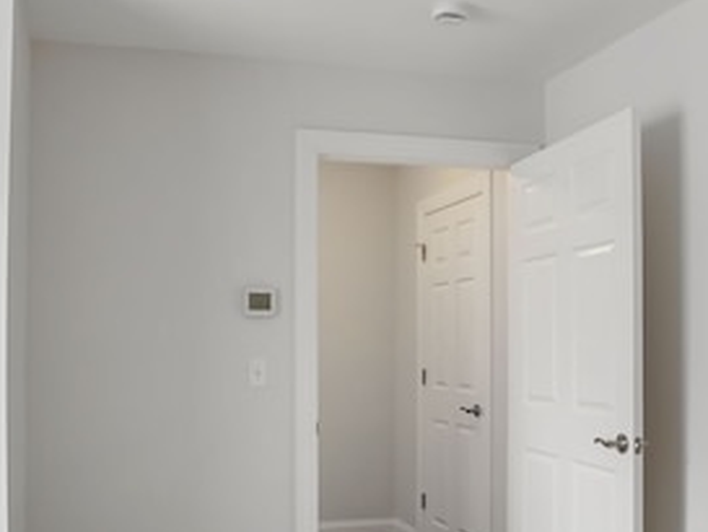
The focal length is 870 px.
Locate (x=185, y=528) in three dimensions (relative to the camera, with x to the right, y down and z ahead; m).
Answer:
(-0.65, 1.00, 3.19)

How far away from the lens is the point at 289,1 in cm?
292

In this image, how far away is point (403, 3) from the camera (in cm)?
297

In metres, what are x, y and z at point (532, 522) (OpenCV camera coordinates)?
(0.70, 1.01, 3.36)

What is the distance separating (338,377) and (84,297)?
248 cm

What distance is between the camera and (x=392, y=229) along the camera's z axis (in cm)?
556

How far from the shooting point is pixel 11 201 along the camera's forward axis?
2.55 meters

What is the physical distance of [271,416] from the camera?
131 inches

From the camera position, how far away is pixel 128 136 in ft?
10.7

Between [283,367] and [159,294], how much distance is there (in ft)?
1.82

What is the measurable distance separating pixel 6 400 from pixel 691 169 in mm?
2249

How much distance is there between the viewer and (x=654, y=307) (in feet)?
10.1

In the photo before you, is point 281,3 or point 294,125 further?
point 294,125

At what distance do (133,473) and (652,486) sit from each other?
1876mm

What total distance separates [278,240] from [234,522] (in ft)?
3.65

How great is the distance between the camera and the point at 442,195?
4.92m

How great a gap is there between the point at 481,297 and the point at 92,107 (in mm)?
2139

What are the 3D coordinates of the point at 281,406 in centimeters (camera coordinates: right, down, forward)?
(-29, 55, 335)

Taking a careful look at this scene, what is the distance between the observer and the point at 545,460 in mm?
3286
